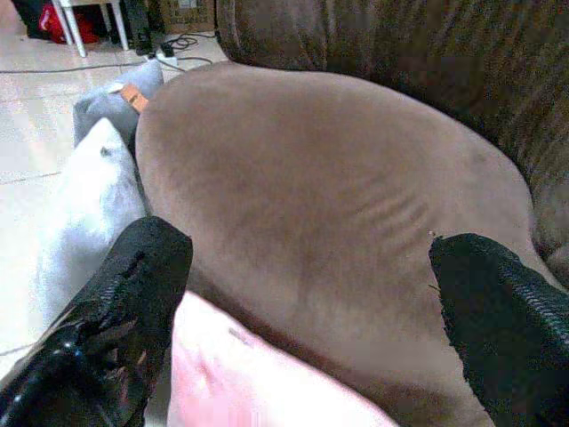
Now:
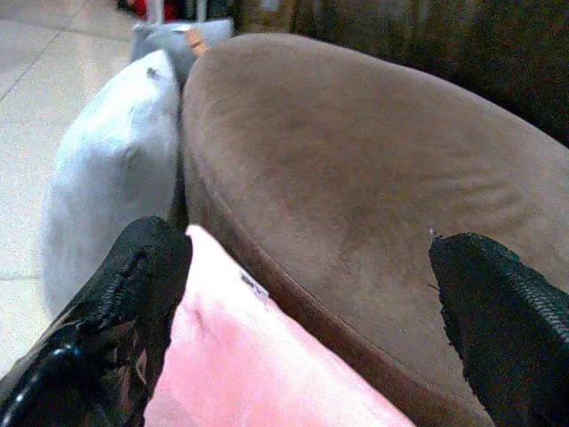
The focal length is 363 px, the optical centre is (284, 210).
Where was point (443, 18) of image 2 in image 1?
[350, 26]
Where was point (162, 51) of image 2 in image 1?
[105, 118]
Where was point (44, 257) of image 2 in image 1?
hidden
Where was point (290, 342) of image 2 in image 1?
[276, 375]
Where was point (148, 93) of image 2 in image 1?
[108, 176]
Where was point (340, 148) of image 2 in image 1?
[282, 200]
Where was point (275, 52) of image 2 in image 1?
[209, 105]
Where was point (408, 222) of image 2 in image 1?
[344, 257]
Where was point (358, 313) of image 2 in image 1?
[320, 338]
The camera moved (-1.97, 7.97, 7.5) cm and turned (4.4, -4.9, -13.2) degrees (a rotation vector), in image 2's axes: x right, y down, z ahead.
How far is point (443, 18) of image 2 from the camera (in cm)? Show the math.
Same point in image 1: (350, 26)
Lens distortion: small
Without the rotation = (350, 26) rotated by (-4.4, 4.9, 13.2) degrees = (417, 79)
Shift in y = 79 − 18 = 61 px
Pixels from centre = 79 − 210 = -131 px
Depth = (focal length × move down − pixels from centre × move ahead) / shift = (363 × 7.97 − (-131) × 7.5) / 61 = (2893.11 − (-982.5)) / 61 = 3875.61 / 61 = 63.5 cm
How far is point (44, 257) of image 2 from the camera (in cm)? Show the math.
Same point in image 1: hidden, so can't triangulate
Depth by eye ≈ 45.4 cm
